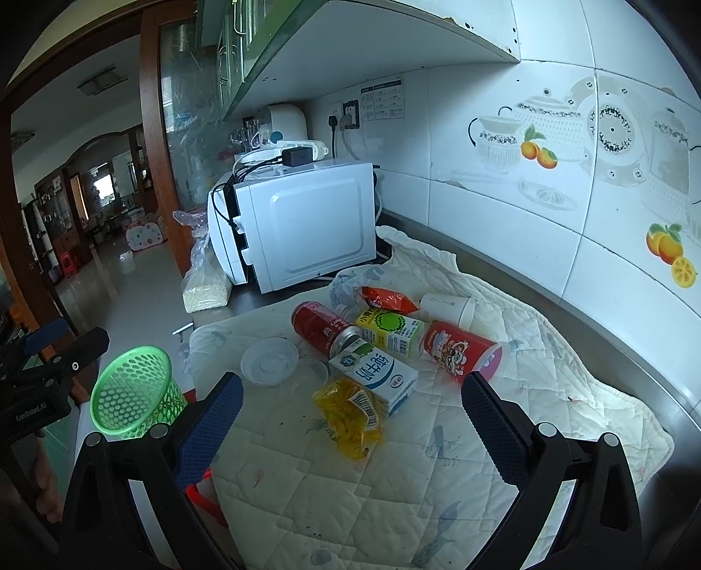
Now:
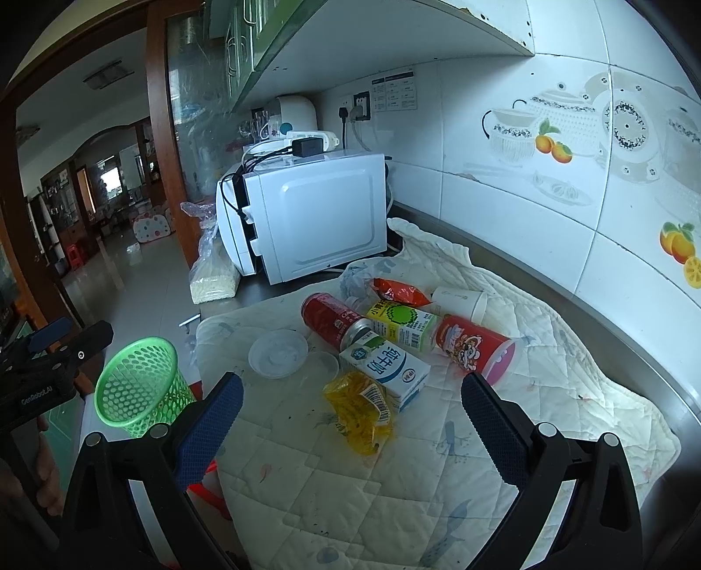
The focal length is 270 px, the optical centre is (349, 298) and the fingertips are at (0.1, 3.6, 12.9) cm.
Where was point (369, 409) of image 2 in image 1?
[358, 415]
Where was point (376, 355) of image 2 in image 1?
[365, 362]
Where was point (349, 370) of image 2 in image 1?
[338, 377]
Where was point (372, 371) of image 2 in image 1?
[361, 377]
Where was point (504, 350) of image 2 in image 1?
[491, 355]
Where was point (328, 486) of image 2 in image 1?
[320, 490]
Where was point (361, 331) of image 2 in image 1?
[350, 338]
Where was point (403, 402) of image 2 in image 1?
[391, 407]
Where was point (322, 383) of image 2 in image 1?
[312, 390]
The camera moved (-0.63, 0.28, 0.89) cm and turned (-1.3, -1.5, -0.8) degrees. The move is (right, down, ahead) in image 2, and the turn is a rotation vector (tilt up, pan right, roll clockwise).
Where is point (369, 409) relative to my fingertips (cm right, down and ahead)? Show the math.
Same point in image 1: (358, 415)
Lens distortion: small
With the camera's turn undone = (358, 415) rotated by (1.3, 1.5, 0.8) degrees = (363, 408)
Shift in x = 363 − 369 = -6 px, too small to triangulate
Depth by eye ≈ 26.9 cm
Right of the camera ≈ 2.1 cm
Down from the camera ≈ 11.8 cm
Offset = (right, down, depth) − fingertips = (2.1, 11.8, 26.9) − (0.1, 3.6, 12.9) = (2.0, 8.2, 14.0) cm
Between the fingers? no
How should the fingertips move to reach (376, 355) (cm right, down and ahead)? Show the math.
Same point in image 1: (365, 362)
Lens distortion: small
With the camera's turn undone = (365, 362) rotated by (1.3, 1.5, 0.8) degrees = (371, 356)
Shift in x = 371 − 376 = -5 px, too small to triangulate
Depth by eye ≈ 35.5 cm
Right of the camera = (x − centre x) × depth ÷ focal length = (376 − 349) × 35.5 ÷ 270 = 3.5 cm
Down from the camera = (y − centre y) × depth ÷ focal length = (355 − 298) × 35.5 ÷ 270 = 7.5 cm
Offset = (right, down, depth) − fingertips = (3.5, 7.5, 35.5) − (0.1, 3.6, 12.9) = (3.4, 3.9, 22.6) cm
Between the fingers? no
